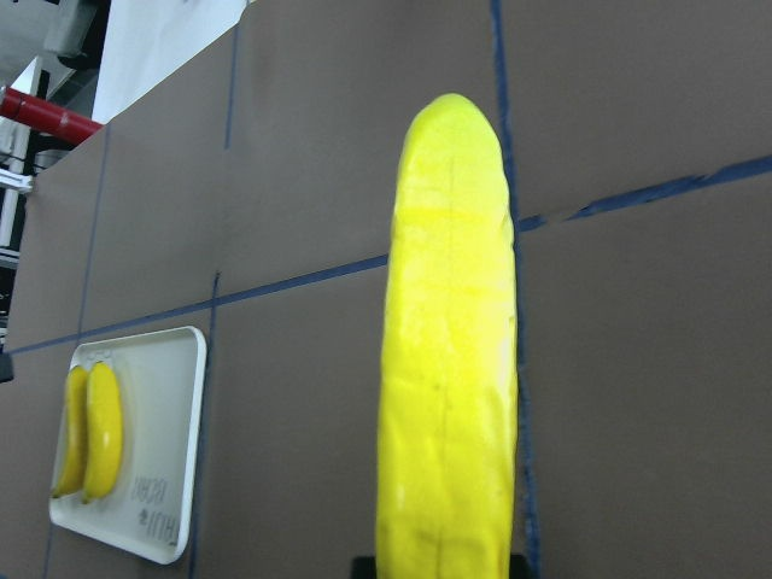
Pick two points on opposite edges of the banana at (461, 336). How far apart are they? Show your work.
Actual size ~ 3.1 cm
Edges: (384, 335), (514, 338)
Size in pixels = sqrt((514 - 384)**2 + (338 - 335)**2) = 130 px
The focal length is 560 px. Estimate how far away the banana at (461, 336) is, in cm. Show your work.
Depth = focal length * actual size / size in pixels = 560 * 3.1 / 130 = 13.4 cm
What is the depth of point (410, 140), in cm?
15.5
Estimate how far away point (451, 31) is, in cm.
50.4
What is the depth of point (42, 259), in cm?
113.3
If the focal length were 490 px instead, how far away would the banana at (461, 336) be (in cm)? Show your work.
Depth = focal length * actual size / size in pixels = 490 * 3.1 / 130 = 11.7 cm
